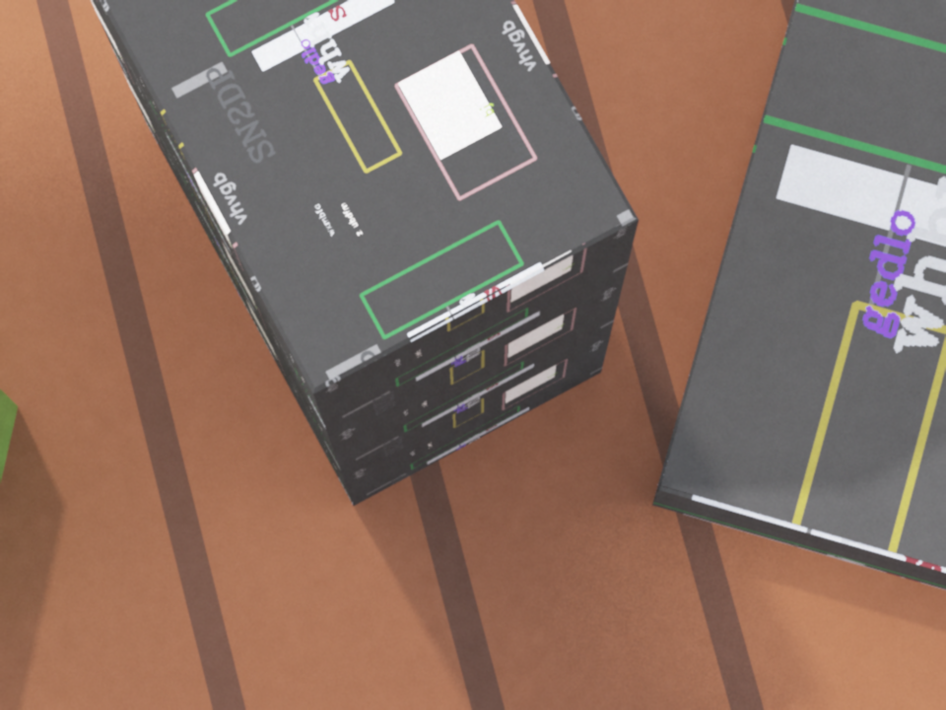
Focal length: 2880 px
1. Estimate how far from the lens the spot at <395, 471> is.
Somewhere near 25.9 inches.
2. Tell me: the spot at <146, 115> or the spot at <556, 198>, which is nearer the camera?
Going with the spot at <556, 198>.
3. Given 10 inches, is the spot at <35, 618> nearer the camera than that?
nope
